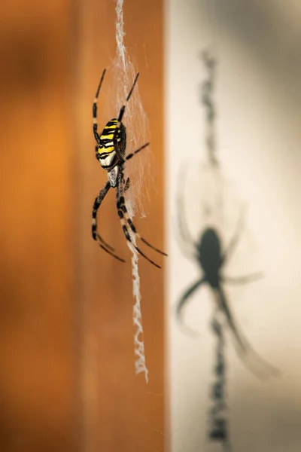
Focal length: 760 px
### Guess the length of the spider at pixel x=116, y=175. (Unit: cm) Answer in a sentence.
My estimate is 4.0 cm.

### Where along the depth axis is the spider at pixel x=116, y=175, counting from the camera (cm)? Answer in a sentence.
It's 16.0 cm away.

